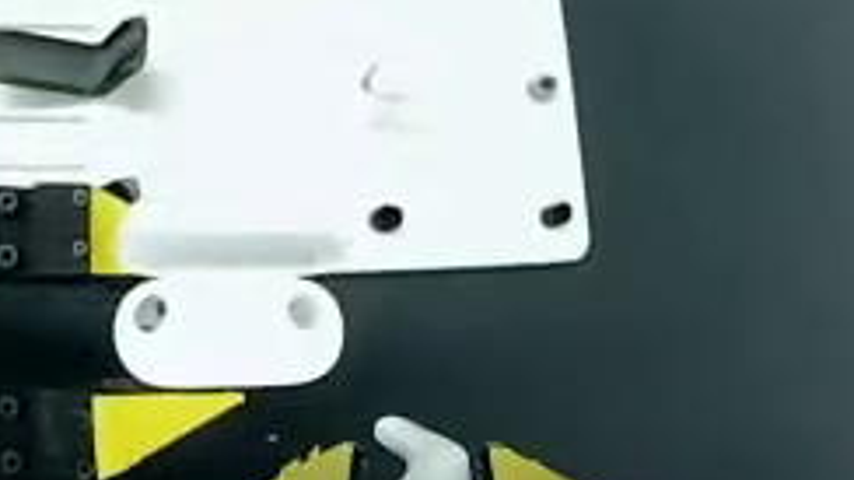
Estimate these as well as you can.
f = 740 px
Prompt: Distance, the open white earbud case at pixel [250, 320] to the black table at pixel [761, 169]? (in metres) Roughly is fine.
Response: approx 0.34 m

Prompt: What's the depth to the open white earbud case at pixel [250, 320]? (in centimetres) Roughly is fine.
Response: Close to 15 cm.

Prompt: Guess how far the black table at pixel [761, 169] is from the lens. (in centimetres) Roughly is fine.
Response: Close to 40 cm.

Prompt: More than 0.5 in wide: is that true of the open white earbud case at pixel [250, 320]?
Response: Yes.

